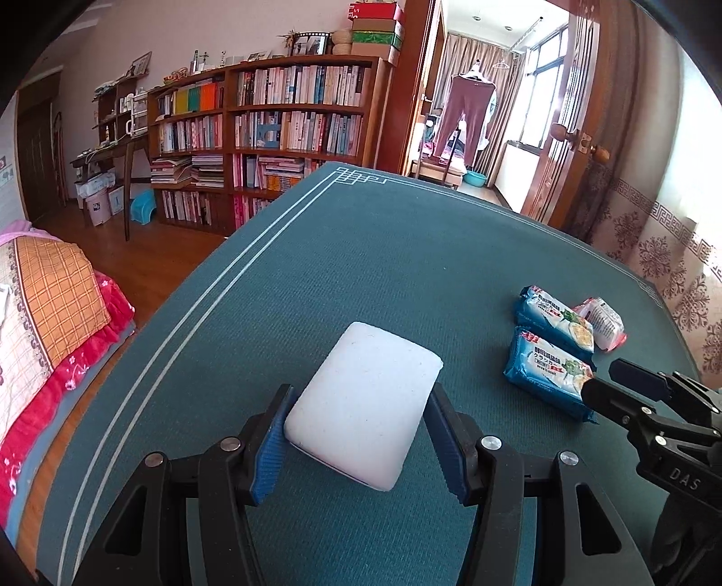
(1) Would the white rectangular pack go between two walls 20 millimetres apart?
Solution: nope
(2) Hey, which is nearer the camera, the doorway or the white rectangular pack?
Solution: the white rectangular pack
(3) Tell which is farther away: the green tablecloth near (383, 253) or the bookshelf.
Solution: the bookshelf
